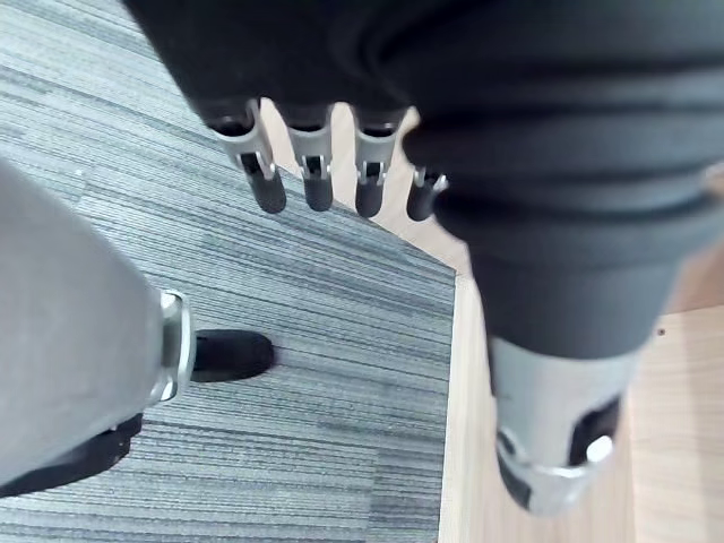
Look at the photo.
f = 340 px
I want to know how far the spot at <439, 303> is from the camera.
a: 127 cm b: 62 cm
b: 62 cm
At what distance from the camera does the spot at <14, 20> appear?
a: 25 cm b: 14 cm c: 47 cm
c: 47 cm
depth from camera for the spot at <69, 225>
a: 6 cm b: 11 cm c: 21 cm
b: 11 cm
